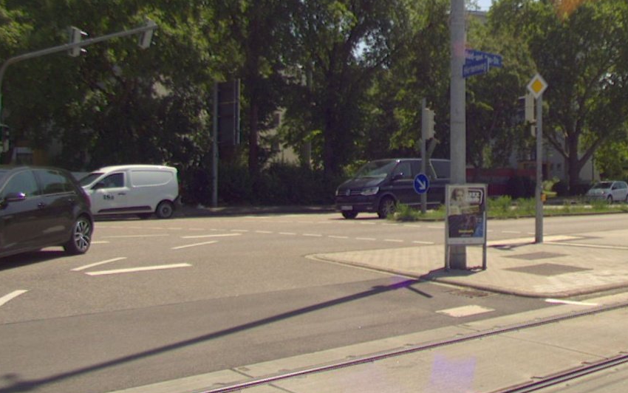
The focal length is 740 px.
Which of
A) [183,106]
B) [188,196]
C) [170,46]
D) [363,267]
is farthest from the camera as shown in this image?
[183,106]

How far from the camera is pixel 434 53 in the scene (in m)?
37.5

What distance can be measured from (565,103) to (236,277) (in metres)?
52.5

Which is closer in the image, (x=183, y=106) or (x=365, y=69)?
(x=183, y=106)

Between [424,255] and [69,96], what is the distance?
20.2 metres

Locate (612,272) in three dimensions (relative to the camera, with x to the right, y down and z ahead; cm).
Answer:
(451, 114, 1069)

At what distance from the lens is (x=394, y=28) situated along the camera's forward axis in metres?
36.3

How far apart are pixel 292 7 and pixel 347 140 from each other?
31.1ft

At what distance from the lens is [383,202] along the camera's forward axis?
23.0 metres

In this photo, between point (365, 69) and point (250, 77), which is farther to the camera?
point (365, 69)

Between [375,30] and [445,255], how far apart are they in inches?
943

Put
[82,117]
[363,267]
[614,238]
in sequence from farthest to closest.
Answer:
[82,117] → [614,238] → [363,267]

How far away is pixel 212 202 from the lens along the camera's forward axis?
112 ft

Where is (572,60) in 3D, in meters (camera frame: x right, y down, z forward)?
(19.03, -9.69, 51.85)

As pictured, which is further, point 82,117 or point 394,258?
point 82,117

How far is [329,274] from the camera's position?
10.8 metres

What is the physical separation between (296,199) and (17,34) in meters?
14.4

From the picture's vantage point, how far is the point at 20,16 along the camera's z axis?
28735mm

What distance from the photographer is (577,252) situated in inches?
529

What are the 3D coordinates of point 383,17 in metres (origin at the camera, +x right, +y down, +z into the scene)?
(3.40, -8.37, 34.95)

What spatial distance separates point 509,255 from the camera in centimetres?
1293

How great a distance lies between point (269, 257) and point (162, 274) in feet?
6.85

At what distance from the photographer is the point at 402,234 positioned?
17393 mm
